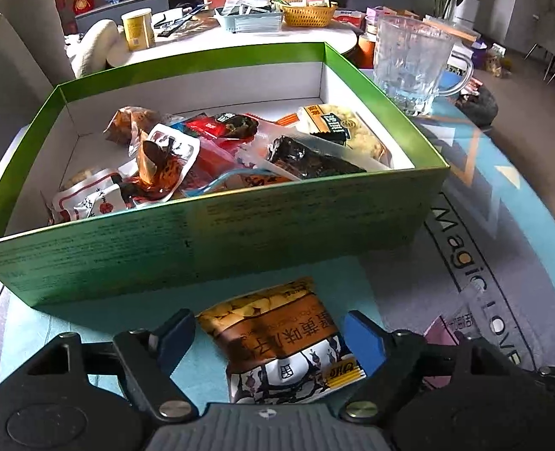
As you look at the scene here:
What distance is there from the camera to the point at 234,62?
282mm

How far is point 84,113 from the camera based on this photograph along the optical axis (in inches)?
10.72

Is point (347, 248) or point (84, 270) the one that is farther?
point (347, 248)

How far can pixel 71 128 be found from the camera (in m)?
0.27

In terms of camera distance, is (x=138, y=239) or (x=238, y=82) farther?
(x=238, y=82)

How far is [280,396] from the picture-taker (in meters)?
0.13

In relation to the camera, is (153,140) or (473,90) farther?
(473,90)

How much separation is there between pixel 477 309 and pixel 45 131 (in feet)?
1.20

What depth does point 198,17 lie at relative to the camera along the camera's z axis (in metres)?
0.86

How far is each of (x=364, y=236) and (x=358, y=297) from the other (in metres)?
0.04

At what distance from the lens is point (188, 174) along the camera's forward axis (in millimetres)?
183

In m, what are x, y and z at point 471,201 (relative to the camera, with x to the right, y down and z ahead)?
(0.170, -0.023, 0.240)

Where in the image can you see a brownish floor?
(543, 136)

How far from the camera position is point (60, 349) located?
0.07 metres

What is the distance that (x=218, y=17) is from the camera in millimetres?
787

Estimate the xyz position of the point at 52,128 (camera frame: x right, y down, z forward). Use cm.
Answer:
(-20.7, -9.3, 23.0)

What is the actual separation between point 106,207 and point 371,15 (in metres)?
2.58

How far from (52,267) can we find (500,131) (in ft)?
6.60
